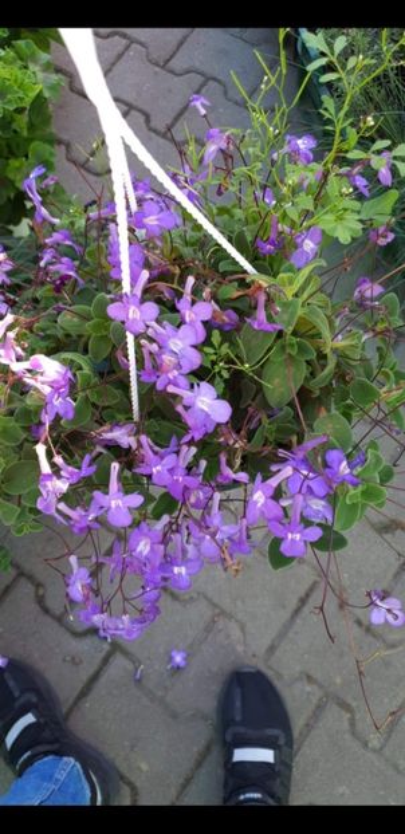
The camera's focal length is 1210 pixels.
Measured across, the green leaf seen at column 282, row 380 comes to 3.6 centimeters.
